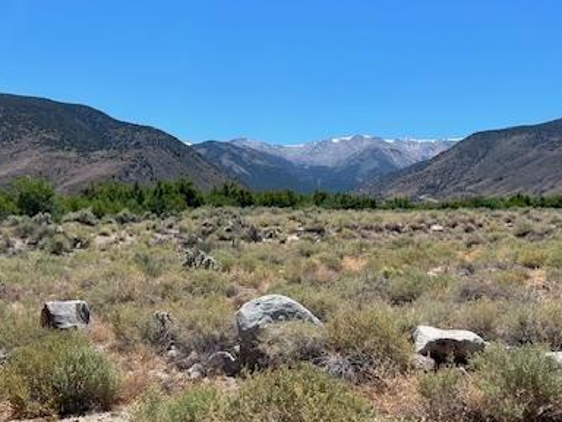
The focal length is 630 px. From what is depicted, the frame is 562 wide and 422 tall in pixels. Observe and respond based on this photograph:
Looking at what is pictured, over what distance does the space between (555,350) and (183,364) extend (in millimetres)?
5435

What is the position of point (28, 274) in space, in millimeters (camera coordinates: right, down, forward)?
(-6228, 1571, 16331)

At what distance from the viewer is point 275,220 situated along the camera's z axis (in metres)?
34.7

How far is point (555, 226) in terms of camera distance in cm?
2996

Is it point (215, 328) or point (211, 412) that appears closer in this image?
point (211, 412)

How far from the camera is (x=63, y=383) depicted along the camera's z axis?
7743mm

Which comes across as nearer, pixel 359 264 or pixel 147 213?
pixel 359 264

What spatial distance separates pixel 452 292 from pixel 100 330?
22.6 feet

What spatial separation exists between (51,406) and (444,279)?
9340 millimetres

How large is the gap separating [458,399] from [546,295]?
7186mm

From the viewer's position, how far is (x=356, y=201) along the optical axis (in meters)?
55.3

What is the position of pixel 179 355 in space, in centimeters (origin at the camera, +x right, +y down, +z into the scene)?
(-157, 225, 1011)

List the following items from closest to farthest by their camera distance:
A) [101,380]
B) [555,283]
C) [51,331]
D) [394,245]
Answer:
[101,380] < [51,331] < [555,283] < [394,245]

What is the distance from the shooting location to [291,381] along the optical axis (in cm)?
621

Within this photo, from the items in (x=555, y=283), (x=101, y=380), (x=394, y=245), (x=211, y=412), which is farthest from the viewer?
(x=394, y=245)

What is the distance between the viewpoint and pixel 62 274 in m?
16.9

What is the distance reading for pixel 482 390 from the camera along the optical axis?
6.82 m

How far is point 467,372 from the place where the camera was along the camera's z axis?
25.5ft

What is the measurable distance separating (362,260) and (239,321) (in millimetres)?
11394

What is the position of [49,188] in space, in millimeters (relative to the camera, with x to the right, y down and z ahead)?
(-14123, -1410, 39994)

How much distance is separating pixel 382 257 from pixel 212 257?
5.33 meters

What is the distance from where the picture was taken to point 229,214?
127 feet

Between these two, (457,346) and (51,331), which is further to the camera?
(51,331)
